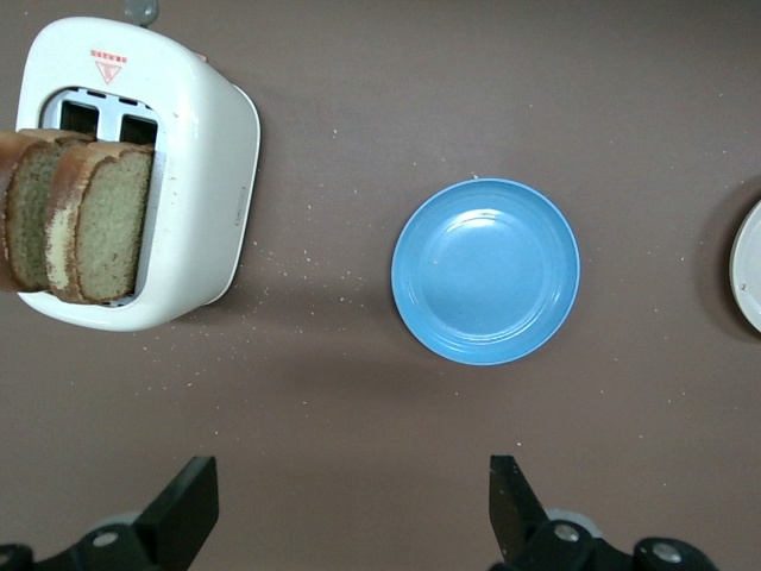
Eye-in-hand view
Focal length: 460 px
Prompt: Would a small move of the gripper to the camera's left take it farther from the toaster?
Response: no

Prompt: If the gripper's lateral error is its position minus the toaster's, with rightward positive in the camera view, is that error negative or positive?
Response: positive

